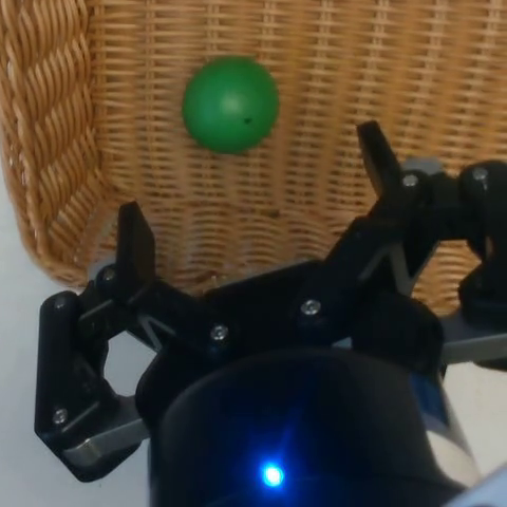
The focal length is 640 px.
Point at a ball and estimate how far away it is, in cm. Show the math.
Position in the image: (230, 102)
Edge pixels: (230, 56), (230, 153)
Span in the image = 153 − 56 = 97 px
Actual span ≈ 4.2 cm
Depth = focal length × actual span / span in the image = 640 × 4.2 / 97 = 27.7 cm
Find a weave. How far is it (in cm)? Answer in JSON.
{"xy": [41, 160], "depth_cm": 30.5}
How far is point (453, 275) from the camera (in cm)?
31.7
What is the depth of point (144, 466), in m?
0.470
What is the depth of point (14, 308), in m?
0.414
